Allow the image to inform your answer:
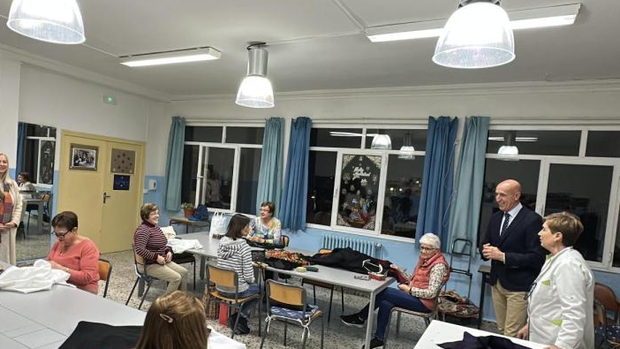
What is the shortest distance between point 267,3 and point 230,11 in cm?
37

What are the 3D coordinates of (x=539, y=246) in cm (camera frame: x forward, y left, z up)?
(338, -175, -57)

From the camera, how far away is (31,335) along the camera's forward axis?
1.84m

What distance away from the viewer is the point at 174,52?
4.64 m

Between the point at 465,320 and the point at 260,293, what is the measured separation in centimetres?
251

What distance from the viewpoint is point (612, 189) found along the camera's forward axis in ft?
16.6

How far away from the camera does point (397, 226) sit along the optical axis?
600cm

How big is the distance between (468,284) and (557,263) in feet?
10.3

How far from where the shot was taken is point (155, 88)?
7.10m

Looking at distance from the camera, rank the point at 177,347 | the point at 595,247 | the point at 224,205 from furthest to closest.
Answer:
the point at 224,205, the point at 595,247, the point at 177,347

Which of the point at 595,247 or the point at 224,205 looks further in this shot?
the point at 224,205

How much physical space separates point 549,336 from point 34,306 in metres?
2.89

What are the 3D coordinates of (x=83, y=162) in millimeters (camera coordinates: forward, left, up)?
(6464, 3669, 199)

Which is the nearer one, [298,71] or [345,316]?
[345,316]

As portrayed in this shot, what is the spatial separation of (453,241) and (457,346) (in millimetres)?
3392

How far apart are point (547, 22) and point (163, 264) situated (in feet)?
12.8

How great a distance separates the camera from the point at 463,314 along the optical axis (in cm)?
473

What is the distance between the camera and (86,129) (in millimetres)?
6438

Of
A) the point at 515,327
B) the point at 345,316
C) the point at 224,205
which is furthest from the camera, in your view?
the point at 224,205

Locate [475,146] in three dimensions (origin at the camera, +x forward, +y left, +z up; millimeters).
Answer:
(5399, -2008, 331)

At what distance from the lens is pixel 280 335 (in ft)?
13.4

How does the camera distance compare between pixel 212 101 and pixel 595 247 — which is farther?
pixel 212 101

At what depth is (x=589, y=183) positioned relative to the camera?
5172 millimetres
